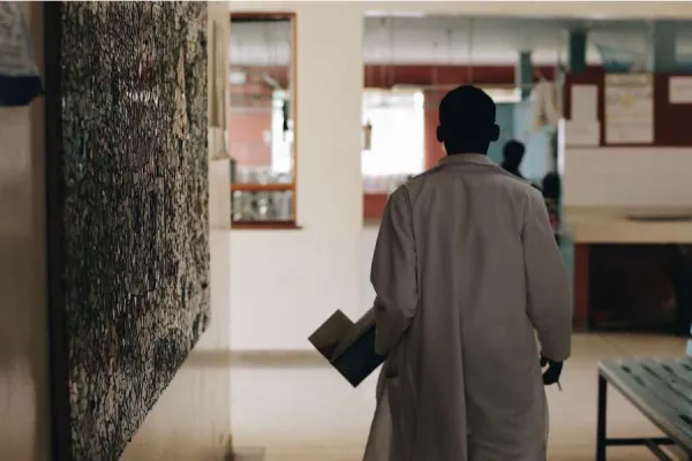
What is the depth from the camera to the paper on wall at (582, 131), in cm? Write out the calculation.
Edges: (564, 133), (600, 133)
Real span across the line of sight ≈ 29.7 cm
Apparent span = 600 - 564 = 36 px
Focal length ≈ 910 px
Depth = focal length × real span / apparent span = 910 × 29.7 / 36 = 750.8 cm
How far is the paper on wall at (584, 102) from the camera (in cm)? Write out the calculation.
Edges: (584, 84), (584, 121)
Real span across the line of sight ≈ 30.7 cm
Apparent span = 121 - 84 = 37 px
Depth = focal length × real span / apparent span = 910 × 30.7 / 37 = 755.1 cm
